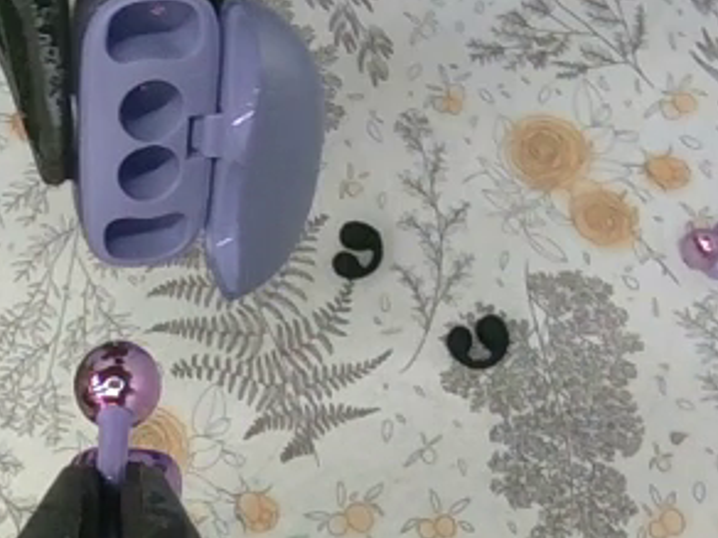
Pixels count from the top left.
Is the surface at [249, 60] in front of the surface at [448, 455], as seen from the camera?
yes

is the surface at [79, 436] more distant from the lens than the surface at [559, 72]
no

please estimate depth for the surface at [463, 467]
In centimeters, please. Just the number.
48.3

Give the 3D distance separating the surface at [559, 72] and the surface at [564, 227]. In centimeters, please. Just the number.
8.2

So how far away from us is the surface at [301, 526] in this picture in centimeters? Just the number.
46.4

Along the viewing direction, how far away is the surface at [564, 227] in centimeters? Just the number.
53.1

Please compute the straight-line distance between the surface at [249, 60] and the surface at [301, 526]. In centimeters, please. Just the number.
30.3

